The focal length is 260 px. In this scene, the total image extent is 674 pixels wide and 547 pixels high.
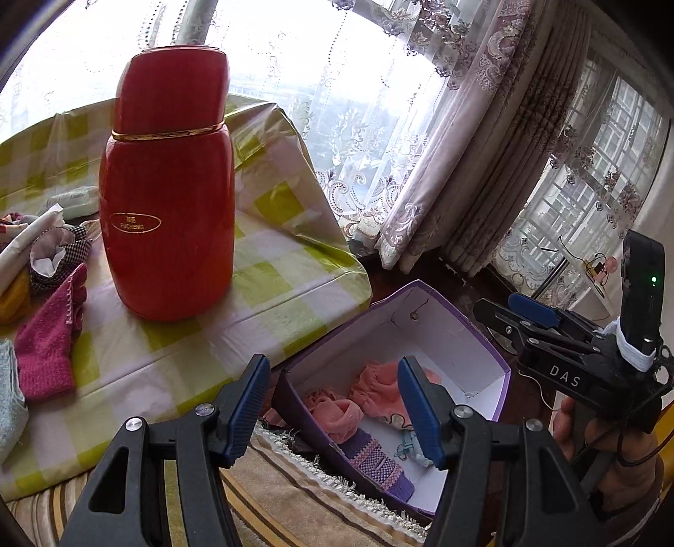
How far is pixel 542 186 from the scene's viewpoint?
1.22 meters

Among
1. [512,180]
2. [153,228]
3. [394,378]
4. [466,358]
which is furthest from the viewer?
[512,180]

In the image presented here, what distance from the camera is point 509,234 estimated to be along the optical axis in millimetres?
1500

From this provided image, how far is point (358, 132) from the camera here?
0.81 m

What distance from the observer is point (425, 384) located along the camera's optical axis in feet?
0.30

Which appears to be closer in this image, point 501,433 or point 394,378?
point 501,433

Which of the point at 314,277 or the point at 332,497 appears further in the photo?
the point at 314,277

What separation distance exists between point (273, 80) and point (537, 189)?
1.70m

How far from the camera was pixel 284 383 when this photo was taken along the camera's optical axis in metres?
0.25

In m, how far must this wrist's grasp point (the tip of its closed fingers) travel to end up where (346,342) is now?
0.25

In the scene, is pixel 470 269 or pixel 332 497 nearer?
pixel 332 497

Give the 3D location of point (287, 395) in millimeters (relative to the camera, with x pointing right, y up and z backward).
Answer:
(-46, -106, -246)

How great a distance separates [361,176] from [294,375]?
92.8cm

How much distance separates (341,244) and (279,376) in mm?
206

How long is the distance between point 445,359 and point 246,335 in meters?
0.38

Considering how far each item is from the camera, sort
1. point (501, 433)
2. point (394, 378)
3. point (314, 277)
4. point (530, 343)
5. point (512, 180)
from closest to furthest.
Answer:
point (501, 433) → point (530, 343) → point (314, 277) → point (394, 378) → point (512, 180)

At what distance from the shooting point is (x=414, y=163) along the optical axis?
1063mm

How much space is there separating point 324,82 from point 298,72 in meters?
0.09

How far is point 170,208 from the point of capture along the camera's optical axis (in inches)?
5.67

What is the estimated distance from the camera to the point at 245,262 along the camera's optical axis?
300 mm

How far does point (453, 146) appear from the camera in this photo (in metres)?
0.84

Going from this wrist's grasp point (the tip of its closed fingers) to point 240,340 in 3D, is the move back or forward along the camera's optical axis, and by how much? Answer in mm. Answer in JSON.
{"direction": "forward", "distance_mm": 98}

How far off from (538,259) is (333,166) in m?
1.59

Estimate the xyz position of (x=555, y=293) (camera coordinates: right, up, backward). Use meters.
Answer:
(1.624, -0.025, -1.377)

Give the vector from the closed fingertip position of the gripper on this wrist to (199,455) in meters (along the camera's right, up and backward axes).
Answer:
(-0.036, -0.011, 0.076)

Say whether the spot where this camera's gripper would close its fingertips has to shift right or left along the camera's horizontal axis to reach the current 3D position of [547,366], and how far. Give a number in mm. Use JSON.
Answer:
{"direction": "right", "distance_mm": 121}

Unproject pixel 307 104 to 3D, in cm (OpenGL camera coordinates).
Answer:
(-7.2, 53.5, -60.5)
